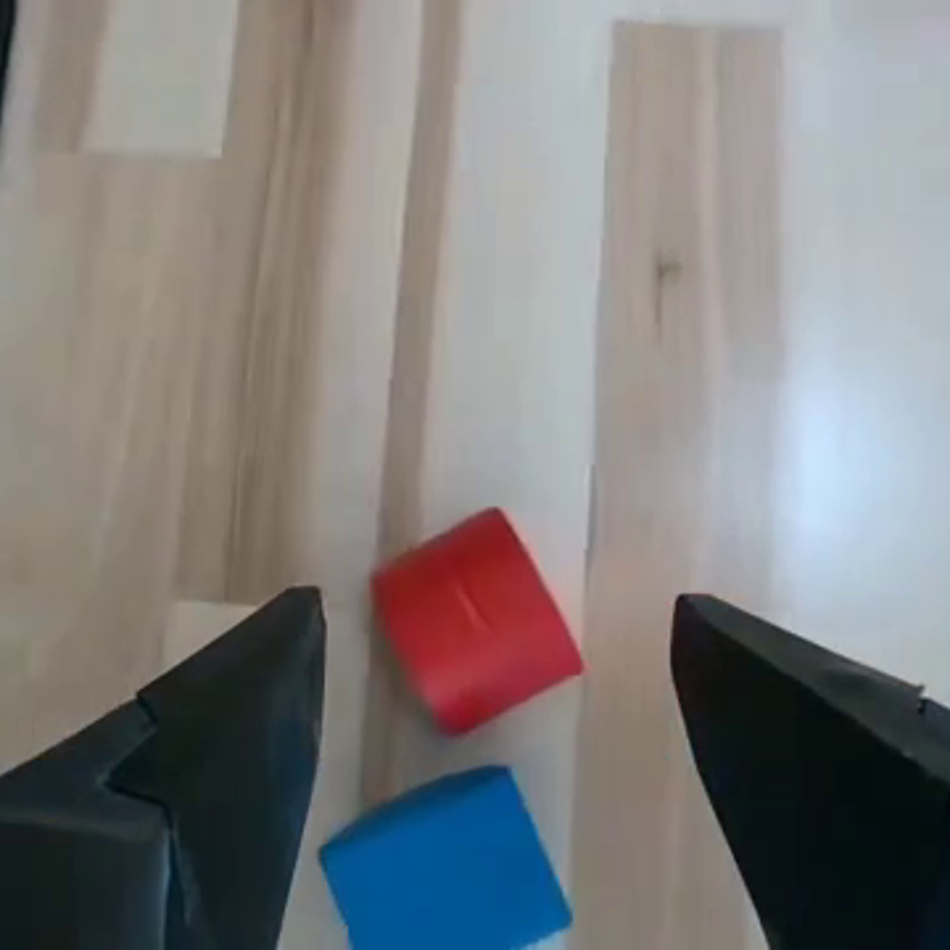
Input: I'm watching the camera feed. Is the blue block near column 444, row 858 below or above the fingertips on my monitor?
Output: In the picture, the blue block near column 444, row 858 is below the fingertips.
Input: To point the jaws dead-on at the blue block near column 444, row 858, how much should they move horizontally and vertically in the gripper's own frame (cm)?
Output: The gripper should go 0.7 centimeters left and 6.2 centimeters down.
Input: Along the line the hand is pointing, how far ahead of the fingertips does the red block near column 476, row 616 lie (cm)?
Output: About 4.4 centimeters along the axis.
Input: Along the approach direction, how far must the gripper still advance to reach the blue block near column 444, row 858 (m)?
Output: 0.025 meters forward.
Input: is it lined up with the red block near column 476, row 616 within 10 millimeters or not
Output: no
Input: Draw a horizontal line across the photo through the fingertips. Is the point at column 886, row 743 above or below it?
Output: The point at column 886, row 743 appears below the fingertips in the photo.
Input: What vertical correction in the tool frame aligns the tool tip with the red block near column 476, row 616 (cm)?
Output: In the tool frame, the vertical correction needed to align with the red block near column 476, row 616 is 2.4 centimeters down.
